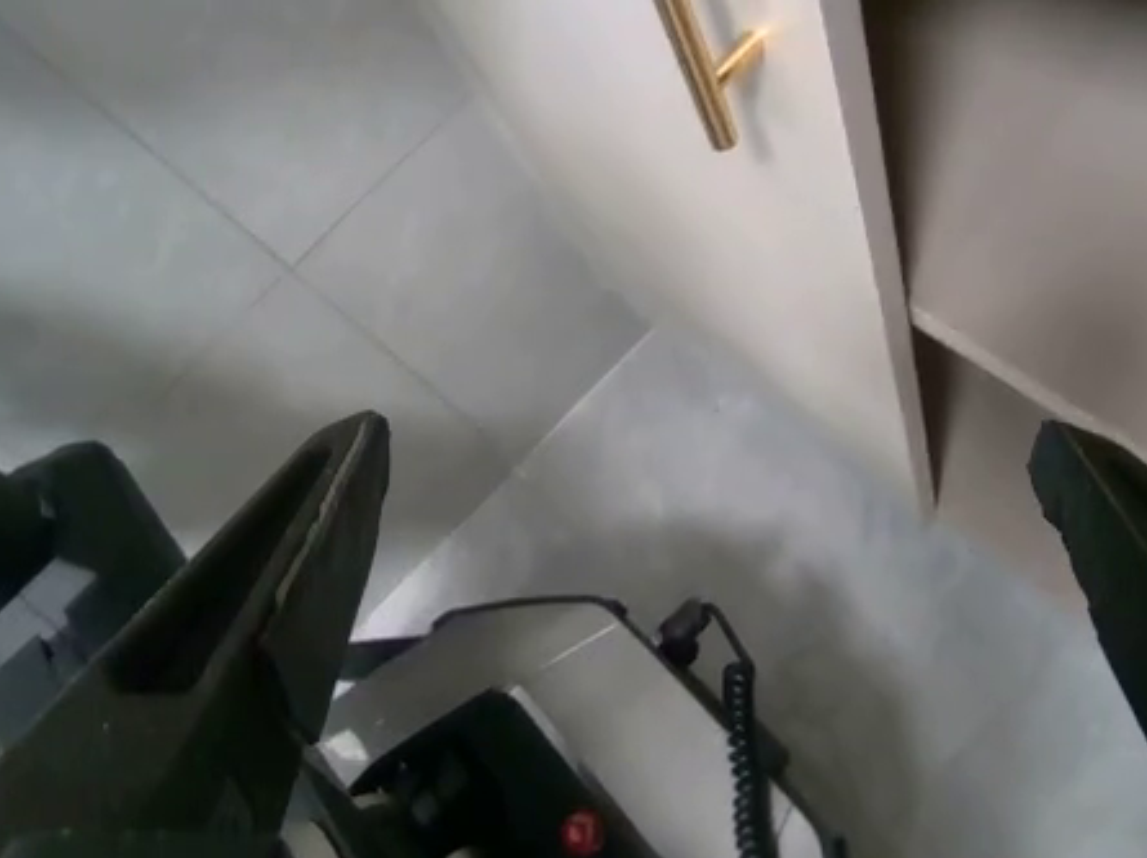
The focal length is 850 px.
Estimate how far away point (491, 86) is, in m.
0.672
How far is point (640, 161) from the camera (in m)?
0.539
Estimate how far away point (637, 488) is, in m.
0.923
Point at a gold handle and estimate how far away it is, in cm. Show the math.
Position in the image: (707, 76)
Opposite edges: (687, 77), (761, 47)
Size in pixels = sqrt((761 - 687)^2 + (77 - 47)^2) = 80 px
Physical size ≈ 3.1 cm
Depth = focal length * physical size / size in pixels = 850 * 3.1 / 80 = 32.9 cm
